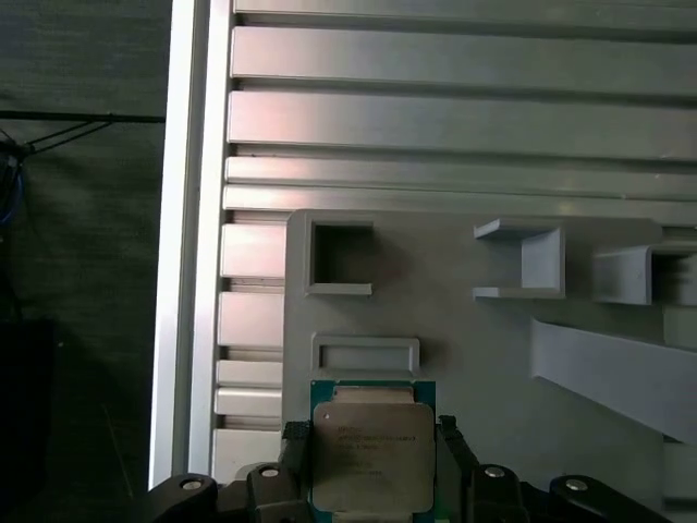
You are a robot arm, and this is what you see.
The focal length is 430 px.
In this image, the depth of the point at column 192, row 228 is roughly 26 cm.
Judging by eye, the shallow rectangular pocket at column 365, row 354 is 23 cm from the camera.
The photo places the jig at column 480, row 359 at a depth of 24 cm.
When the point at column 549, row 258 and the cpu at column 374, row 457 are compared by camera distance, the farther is the point at column 549, row 258.
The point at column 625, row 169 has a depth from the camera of 26 cm.
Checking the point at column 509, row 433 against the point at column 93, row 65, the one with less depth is the point at column 509, row 433.
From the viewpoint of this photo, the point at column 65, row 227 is 112 cm away.
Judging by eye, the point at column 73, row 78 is 115 cm from the camera.
